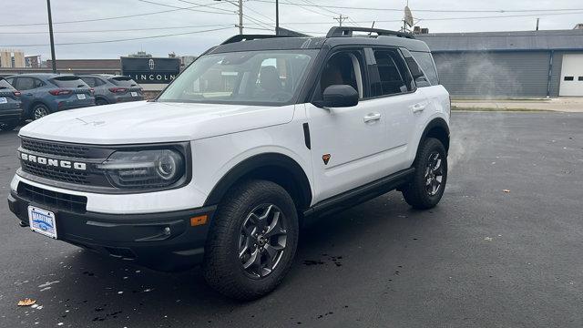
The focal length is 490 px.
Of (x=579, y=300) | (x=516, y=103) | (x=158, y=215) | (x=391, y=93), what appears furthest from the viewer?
(x=516, y=103)

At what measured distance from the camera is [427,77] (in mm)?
5891

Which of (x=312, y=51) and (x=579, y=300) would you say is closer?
(x=579, y=300)

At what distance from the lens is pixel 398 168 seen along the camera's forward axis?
5152mm

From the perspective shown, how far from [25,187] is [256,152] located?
1688 millimetres

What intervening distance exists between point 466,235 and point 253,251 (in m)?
2.50

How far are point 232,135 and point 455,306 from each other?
1.96 m

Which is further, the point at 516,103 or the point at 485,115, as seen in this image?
the point at 516,103

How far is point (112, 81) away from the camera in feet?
63.3

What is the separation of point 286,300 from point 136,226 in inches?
50.5

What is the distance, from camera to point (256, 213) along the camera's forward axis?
355cm

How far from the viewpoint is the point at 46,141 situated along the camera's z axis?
11.0 feet

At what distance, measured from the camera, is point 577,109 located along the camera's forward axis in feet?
72.9

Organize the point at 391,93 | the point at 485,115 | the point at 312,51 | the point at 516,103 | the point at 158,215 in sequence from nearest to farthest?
the point at 158,215
the point at 312,51
the point at 391,93
the point at 485,115
the point at 516,103

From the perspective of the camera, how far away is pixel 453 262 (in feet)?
14.0

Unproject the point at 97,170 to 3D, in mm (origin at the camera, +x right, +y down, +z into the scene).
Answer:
(-1193, 42, 3035)

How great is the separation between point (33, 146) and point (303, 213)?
6.76 ft

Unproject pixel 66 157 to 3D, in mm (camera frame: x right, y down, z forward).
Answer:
(-1471, -45, 3213)

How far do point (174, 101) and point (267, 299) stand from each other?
6.72ft

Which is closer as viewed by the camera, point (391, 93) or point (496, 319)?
point (496, 319)

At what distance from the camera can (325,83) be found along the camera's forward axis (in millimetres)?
4254

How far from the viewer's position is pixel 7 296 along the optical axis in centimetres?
369

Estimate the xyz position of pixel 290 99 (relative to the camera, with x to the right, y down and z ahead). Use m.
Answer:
(-0.01, -0.51, 3.93)
